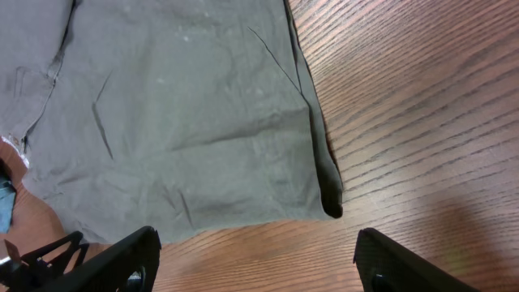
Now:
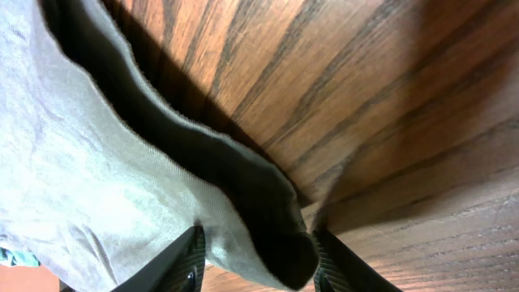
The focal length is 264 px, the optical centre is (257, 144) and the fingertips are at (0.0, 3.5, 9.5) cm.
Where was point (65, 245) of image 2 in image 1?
[138, 196]
